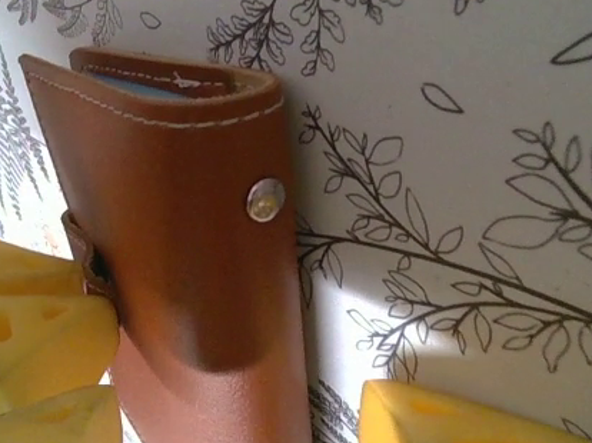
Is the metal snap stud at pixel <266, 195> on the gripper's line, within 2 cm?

No

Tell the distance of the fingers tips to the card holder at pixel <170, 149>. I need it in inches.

1.8 in

